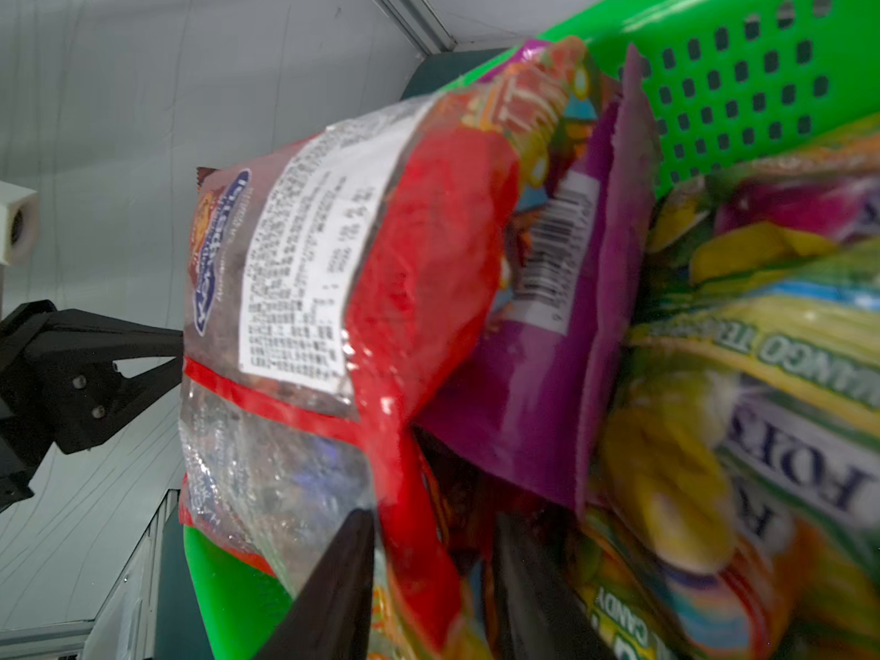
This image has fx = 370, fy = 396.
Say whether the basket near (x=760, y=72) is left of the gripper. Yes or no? No.
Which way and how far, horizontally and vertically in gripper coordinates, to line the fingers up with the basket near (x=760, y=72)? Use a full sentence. In gripper coordinates, pointing the fingers straight at the basket near (x=760, y=72) calls for a shift of 10.5 centimetres right and 10.2 centimetres up.
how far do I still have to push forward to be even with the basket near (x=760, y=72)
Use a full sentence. The approach depth from the fingertips to the basket near (x=760, y=72) is about 7.4 centimetres.
